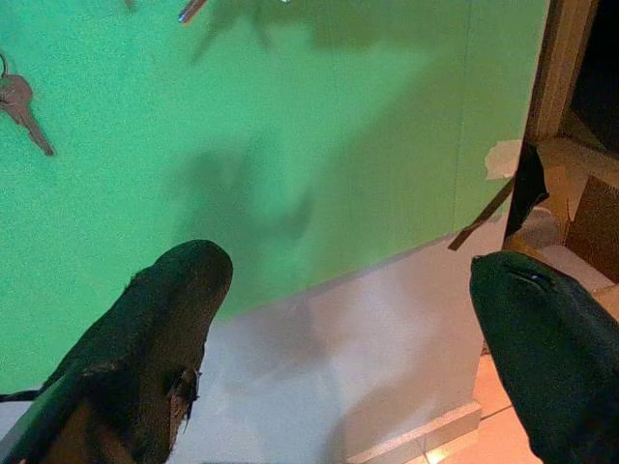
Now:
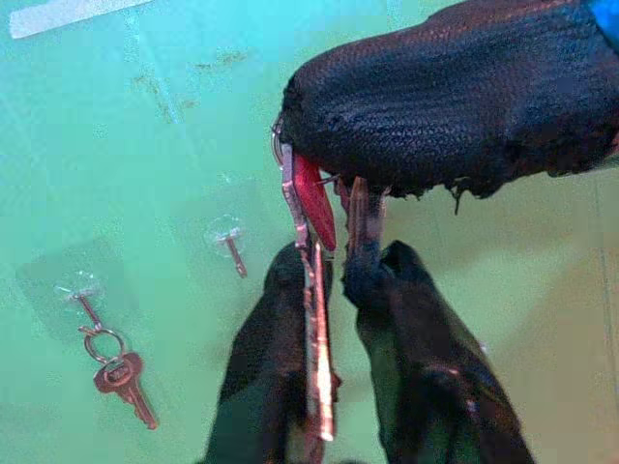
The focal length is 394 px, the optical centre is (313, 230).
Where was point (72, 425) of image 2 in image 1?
out of view
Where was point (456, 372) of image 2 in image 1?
on the gripper
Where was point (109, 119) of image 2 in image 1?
out of view
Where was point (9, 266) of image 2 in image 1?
out of view
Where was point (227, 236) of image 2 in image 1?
out of view
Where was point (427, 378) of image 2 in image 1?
on the gripper
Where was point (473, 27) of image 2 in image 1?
moved
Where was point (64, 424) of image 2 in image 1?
out of view
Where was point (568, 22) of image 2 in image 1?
out of view
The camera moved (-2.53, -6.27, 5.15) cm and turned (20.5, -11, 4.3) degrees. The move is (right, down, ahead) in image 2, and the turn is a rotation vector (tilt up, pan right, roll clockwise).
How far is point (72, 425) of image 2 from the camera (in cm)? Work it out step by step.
Same point in image 1: out of view, so can't triangulate
Depth ~ 23.6 cm
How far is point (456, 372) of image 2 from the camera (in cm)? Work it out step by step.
Same point in image 1: it moves with the camera, so can't triangulate
Depth ~ 6.3 cm
